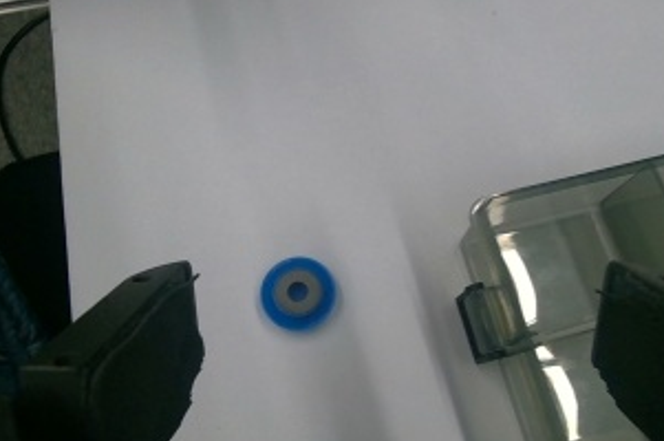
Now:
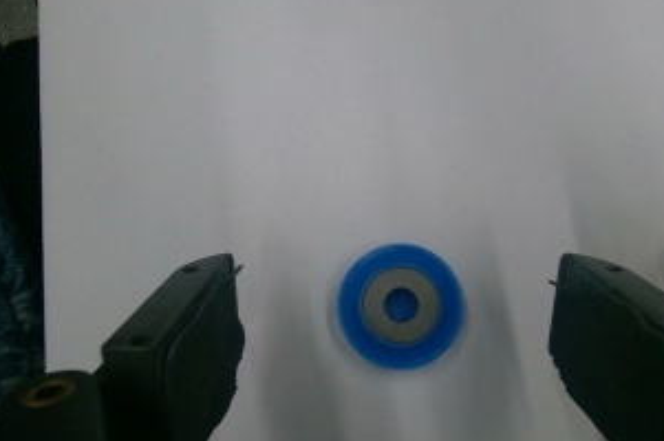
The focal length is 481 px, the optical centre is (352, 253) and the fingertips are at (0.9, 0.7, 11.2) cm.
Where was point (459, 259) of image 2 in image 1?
[334, 264]
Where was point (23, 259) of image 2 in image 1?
[33, 319]
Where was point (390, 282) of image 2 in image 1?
[290, 279]
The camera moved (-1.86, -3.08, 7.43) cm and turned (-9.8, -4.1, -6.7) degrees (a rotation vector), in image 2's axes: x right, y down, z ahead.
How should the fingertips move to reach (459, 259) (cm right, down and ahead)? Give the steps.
Same point in image 1: (334, 264)
Lens distortion: small
Without the rotation = (334, 264) rotated by (9.8, 4.1, 6.7) degrees = (372, 181)
Shift in x = 372 − 459 = -87 px
Pixels from centre = 372 − 352 = 20 px
Depth = (focal length × move right − pixels from centre × move ahead) ÷ shift = (481 × (-1.86) − 20 × 7.43) ÷ (-87) = (-894.66 − 148.6) ÷ (-87) = -1043.26 ÷ (-87) = 12.0 cm
Right of the camera = (x − centre x) × depth ÷ focal length = (459 − 352) × 12.0 ÷ 481 = 2.7 cm
Down from the camera = (y − centre y) × depth ÷ focal length = (259 − 253) × 12.0 ÷ 481 = 0.1 cm
Offset = (right, down, depth) − fingertips = (2.7, 0.1, 12.0) − (0.9, 0.7, 11.2) = (1.8, -0.6, 0.8) cm
If I closed now, would that point be between the fingertips? maybe
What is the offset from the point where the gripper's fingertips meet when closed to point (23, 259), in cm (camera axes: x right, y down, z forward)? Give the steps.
Same point in image 1: (33, 319)
Lens distortion: small
Without the rotation = (33, 319) rotated by (9.8, 4.1, 6.7) degrees = (80, 201)
Shift in y = 201 − 259 = -58 px
Pixels from centre = 201 − 253 = -52 px
Depth = (focal length × move down − pixels from centre × move ahead) ÷ shift = (481 × (-3.08) − (-52) × 7.43) ÷ (-58) = (-1481.48 − (-386.36)) ÷ (-58) = -1095.12 ÷ (-58) = 18.9 cm
Right of the camera = (x − centre x) × depth ÷ focal length = (23 − 352) × 18.9 ÷ 481 = -12.9 cm
Down from the camera = (y − centre y) × depth ÷ focal length = (259 − 253) × 18.9 ÷ 481 = 0.2 cm
Offset = (right, down, depth) − fingertips = (-12.9, 0.2, 18.9) − (0.9, 0.7, 11.2) = (-13.8, -0.5, 7.7) cm
If I closed now, would that point be between the fingertips? no
